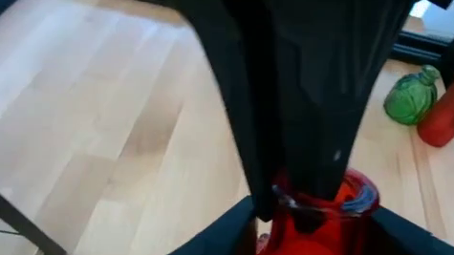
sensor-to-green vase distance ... 45 cm
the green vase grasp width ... 6 cm
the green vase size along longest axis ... 9 cm
